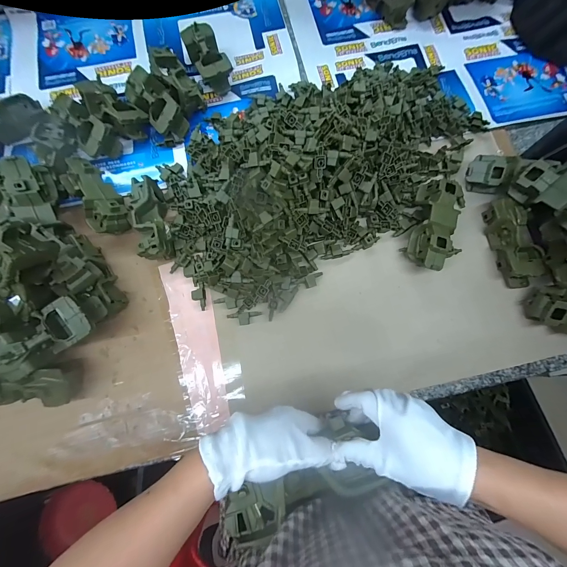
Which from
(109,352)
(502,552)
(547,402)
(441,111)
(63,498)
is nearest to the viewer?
(502,552)

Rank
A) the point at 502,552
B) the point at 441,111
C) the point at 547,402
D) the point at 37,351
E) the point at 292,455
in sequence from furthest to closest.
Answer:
the point at 547,402
the point at 441,111
the point at 37,351
the point at 292,455
the point at 502,552

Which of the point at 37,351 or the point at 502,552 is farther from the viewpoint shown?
the point at 37,351

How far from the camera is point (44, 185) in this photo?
0.521 meters

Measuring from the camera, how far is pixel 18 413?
60.9 cm

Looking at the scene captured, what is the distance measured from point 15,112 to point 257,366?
2.406ft

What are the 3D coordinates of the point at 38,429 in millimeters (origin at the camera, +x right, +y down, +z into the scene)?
(-580, 345, 651)

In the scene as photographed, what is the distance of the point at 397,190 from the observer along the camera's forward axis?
57.9 cm

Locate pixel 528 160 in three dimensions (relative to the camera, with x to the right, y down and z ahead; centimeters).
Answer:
(47.6, -23.9, 53.5)

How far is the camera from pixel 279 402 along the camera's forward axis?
529mm

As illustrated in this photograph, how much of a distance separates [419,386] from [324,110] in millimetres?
577

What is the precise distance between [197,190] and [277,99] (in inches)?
11.85

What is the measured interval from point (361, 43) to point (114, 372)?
0.950 meters

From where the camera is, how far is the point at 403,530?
7.76 inches

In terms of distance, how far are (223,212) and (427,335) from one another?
0.485 m

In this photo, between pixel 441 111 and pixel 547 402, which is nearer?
pixel 441 111

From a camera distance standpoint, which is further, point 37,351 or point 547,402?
point 547,402

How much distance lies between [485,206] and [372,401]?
1.844 ft

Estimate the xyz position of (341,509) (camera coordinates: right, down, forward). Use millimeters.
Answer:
(53, 209, 255)

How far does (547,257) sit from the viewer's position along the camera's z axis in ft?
1.716

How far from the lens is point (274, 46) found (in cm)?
69.0

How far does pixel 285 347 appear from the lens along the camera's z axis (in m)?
0.556

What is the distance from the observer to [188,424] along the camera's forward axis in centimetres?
51.7
